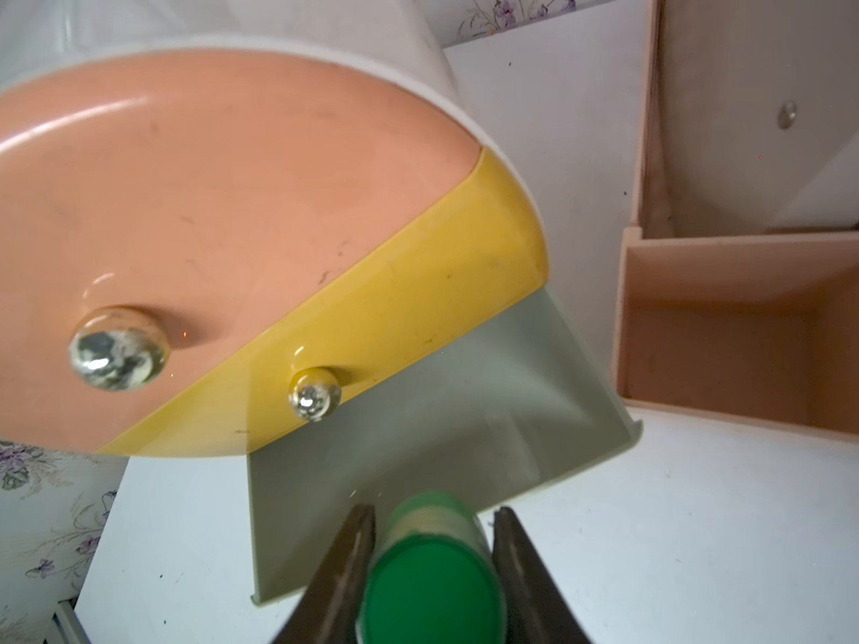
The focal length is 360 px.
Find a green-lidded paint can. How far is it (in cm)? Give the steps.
Pixel: (430, 580)
Edge pixels: (370, 568), (495, 568)
Size in pixels = 495 - 370 = 125 px
Actual size ≈ 2.5 cm
Distance = focal length · actual size / size in pixels = 360 · 2.5 / 125 = 7.2 cm
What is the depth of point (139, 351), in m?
0.094
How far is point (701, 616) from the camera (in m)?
0.182
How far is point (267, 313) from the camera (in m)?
0.111
